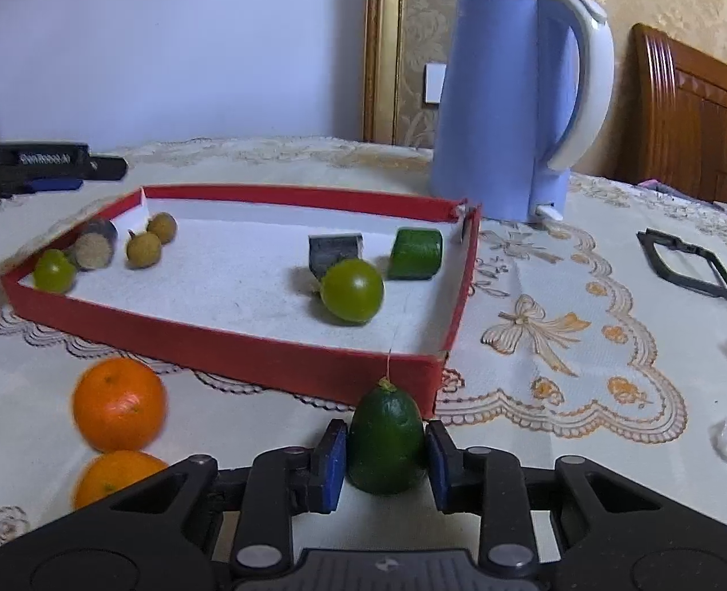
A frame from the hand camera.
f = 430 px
What's the depth of the surface at (x=550, y=347) in this frame? Measure in inches. Number only. -> 8.9
What's the depth of the surface at (x=30, y=336) in this frame? Measure in inches. Number only. -> 9.1
What's the depth of the surface at (x=197, y=125) in this frame? Measure in inches. Number only. -> 38.7
What's the depth of the surface at (x=711, y=430) in this frame? Measure in inches. Number only. -> 6.4
What's the depth of the surface at (x=46, y=171) in this frame? Measure in inches. Number only. -> 7.5
What's the depth of the surface at (x=384, y=316) in this frame? Measure in inches. Number only. -> 9.8
Please tell me the depth of the surface at (x=684, y=418) as seen from the camera. Measure in inches. Number only. -> 6.8
